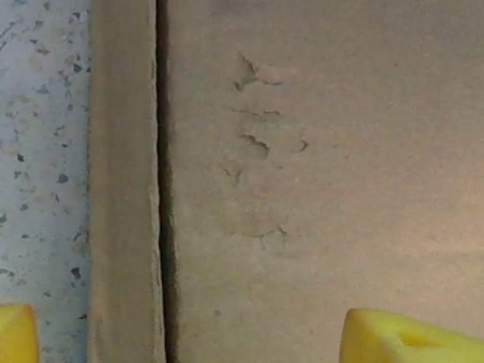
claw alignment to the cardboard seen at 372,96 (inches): right: 1.9 / up: 0.5
